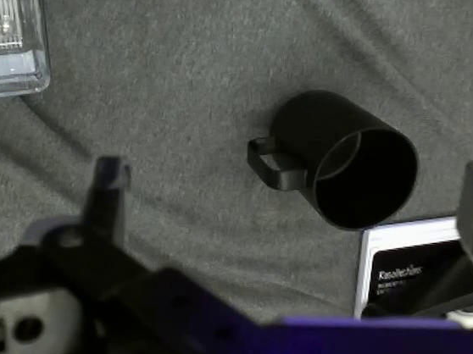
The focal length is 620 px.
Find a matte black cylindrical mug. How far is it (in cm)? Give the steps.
Pixel: (321, 135)
Endpoints: (271, 120), (406, 203)
Size in pixels = √((406 - 271)² + (203 - 120)²) = 158 px
Actual size ≈ 12.6 cm
Depth = focal length × actual size / size in pixels = 620 × 12.6 / 158 = 49.4 cm
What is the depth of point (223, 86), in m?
0.514
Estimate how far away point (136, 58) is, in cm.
48.9
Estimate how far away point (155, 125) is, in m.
0.512
